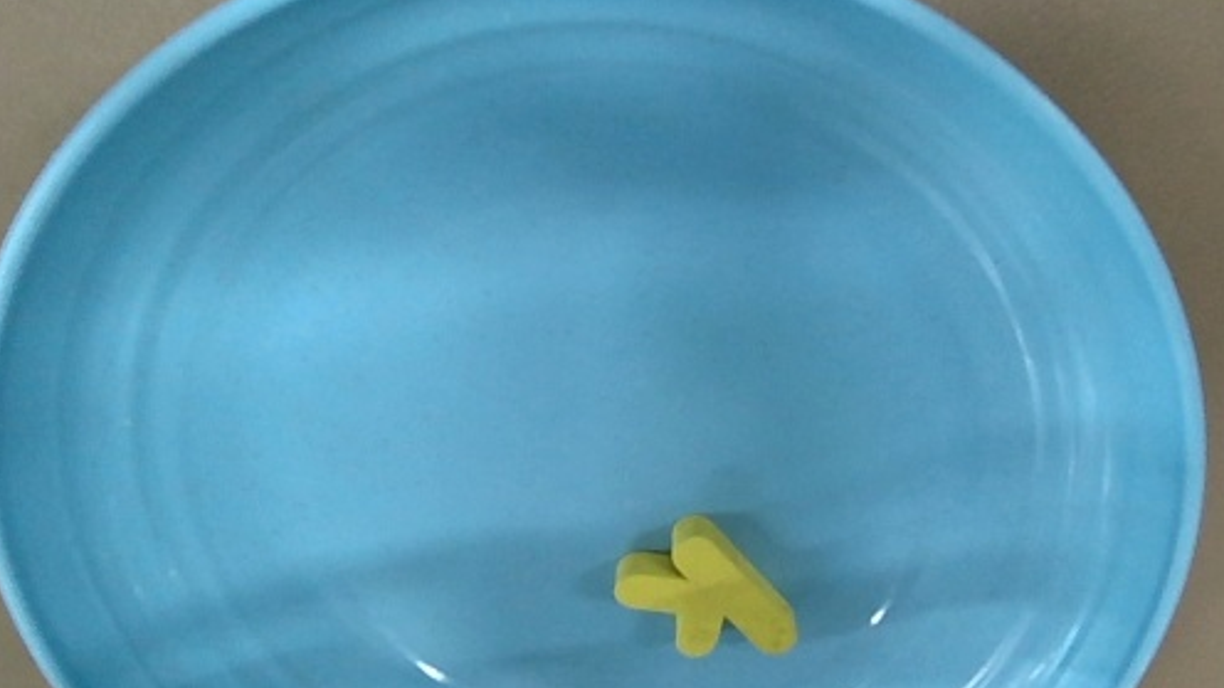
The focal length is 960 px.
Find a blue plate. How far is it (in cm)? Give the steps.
Location: (317, 331)
Edges: (9, 236), (1168, 622)
Size in the image = sqrt((1168 - 9)**2 + (622 - 236)**2) = 1222 px
True size ~ 19.0 cm
Distance = focal length * true size / size in the image = 960 * 19.0 / 1222 = 14.9 cm
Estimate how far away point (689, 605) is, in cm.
17.9
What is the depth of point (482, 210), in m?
0.15
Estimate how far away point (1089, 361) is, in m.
0.16
